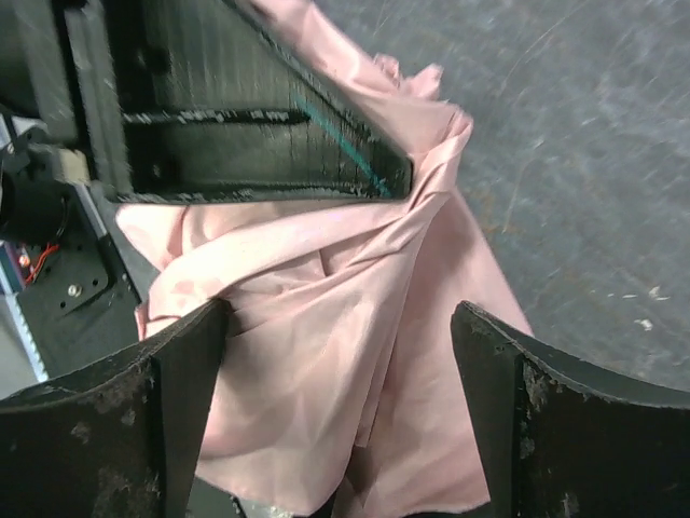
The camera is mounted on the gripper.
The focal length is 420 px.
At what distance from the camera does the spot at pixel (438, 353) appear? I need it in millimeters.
~150 mm
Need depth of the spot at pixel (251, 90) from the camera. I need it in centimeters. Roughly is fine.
~12 cm
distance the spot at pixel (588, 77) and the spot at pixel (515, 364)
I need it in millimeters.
~343 mm
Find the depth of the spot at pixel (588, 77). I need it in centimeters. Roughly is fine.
~34 cm
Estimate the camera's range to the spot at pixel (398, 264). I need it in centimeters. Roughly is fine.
~13 cm
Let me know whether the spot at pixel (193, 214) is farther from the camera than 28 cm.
no
